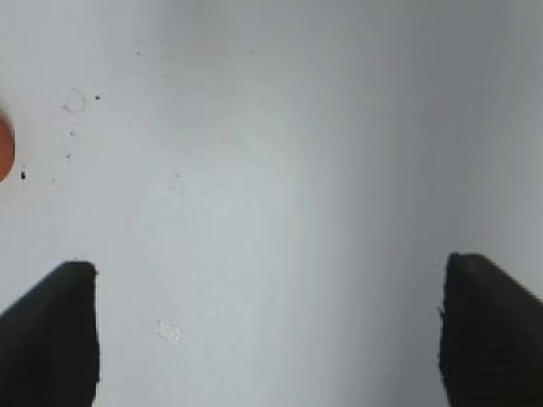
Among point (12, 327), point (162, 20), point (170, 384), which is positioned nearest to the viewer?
point (12, 327)

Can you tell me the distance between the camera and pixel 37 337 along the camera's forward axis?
94mm

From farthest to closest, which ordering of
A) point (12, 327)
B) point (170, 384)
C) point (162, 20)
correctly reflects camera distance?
point (170, 384), point (162, 20), point (12, 327)

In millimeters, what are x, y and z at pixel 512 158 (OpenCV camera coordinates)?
(73, -14, 199)

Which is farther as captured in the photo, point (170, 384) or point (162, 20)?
point (170, 384)

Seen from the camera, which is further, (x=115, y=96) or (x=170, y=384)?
(x=170, y=384)

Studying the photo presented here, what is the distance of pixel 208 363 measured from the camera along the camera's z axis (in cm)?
22.8

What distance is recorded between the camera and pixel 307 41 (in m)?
0.192

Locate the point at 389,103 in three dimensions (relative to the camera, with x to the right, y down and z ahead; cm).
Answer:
(3.5, -3.0, 19.6)

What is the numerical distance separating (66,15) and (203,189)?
65 millimetres

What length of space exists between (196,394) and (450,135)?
122 millimetres

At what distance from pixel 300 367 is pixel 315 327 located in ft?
0.051

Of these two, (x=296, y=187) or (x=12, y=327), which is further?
(x=296, y=187)

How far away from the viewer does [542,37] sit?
0.188 meters

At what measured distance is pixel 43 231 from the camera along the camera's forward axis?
0.216 m

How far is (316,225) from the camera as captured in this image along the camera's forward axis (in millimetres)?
210

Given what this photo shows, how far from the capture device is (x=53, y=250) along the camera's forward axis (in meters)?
0.218

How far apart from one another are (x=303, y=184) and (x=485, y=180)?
5.6 cm

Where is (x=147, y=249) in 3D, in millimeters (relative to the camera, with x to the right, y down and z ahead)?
(-40, 15, 216)

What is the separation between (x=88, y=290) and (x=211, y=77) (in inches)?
3.88

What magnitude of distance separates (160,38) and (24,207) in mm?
71

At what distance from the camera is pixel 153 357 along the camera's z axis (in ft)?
0.749

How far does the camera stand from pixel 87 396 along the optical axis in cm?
11.5
